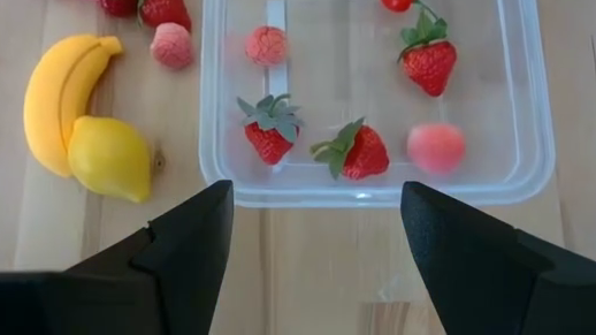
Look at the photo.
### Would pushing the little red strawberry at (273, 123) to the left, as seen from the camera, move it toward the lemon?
yes

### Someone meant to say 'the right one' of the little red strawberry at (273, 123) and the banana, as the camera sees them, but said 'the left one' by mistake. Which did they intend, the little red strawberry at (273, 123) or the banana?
the little red strawberry

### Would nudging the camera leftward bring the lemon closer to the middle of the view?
yes

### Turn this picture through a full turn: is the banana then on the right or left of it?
left

